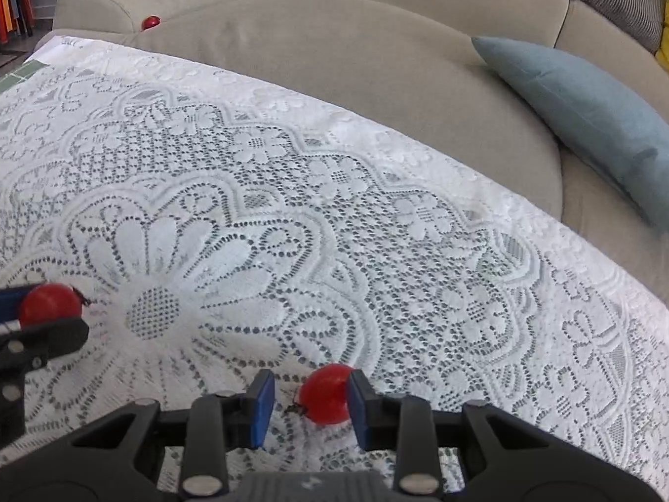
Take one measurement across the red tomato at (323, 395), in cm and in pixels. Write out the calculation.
True size ≈ 3.0 cm
Edge pixels: (321, 424), (327, 364)
Size in the image = √((327 - 321)² + (424 - 364)²) = 60 px
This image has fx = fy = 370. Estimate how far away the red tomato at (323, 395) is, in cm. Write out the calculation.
Distance from the camera = focal length × true size / size in the image = 370 × 3.0 / 60 = 18.5 cm
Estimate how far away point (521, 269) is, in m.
0.269
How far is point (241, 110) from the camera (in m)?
0.326
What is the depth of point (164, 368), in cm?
18.4
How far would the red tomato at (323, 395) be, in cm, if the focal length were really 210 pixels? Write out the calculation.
Distance from the camera = focal length × true size / size in the image = 210 × 3.0 / 60 = 10.5 cm
